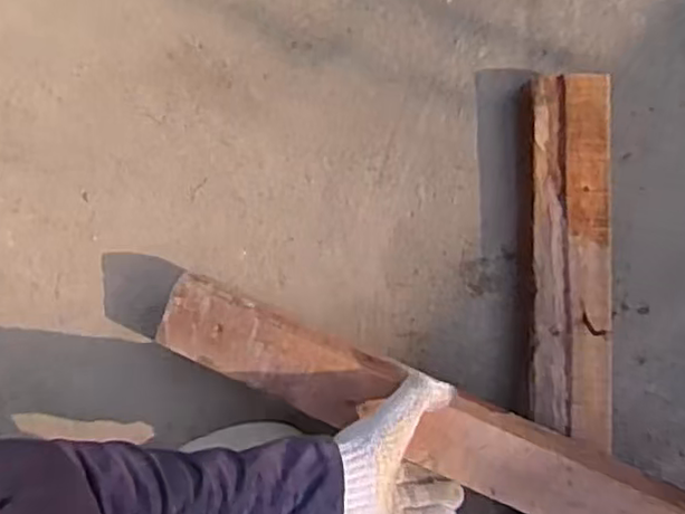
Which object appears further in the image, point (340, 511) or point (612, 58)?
point (612, 58)

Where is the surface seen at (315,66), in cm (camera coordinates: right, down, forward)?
(-2.4, -16.8, 65.0)

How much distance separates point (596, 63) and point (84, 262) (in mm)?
491

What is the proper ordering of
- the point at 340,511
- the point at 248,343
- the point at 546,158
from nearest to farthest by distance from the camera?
1. the point at 340,511
2. the point at 248,343
3. the point at 546,158

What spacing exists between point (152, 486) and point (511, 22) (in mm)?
503

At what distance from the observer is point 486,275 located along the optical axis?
2.154 ft

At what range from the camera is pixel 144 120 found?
2.059 feet

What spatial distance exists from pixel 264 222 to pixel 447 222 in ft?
0.539

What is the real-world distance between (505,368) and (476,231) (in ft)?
0.415

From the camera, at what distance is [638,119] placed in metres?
0.682

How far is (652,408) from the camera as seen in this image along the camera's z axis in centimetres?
67.6

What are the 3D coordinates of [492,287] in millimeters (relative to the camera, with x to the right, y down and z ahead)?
(135, 28, 656)

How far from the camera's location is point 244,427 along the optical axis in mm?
614

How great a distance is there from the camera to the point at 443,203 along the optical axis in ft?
2.153

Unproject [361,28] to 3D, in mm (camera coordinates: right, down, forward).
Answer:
(17, -202, 654)

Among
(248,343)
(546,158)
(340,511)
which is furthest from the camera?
(546,158)

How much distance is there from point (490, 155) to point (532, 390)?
0.698 feet

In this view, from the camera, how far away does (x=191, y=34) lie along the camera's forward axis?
63.3 cm

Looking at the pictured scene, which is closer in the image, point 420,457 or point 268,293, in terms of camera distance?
point 420,457

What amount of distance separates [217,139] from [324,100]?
0.101 meters

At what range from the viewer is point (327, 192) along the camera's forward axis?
64.6 centimetres

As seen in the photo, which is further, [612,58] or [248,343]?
[612,58]

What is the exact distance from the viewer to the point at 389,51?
0.655 m
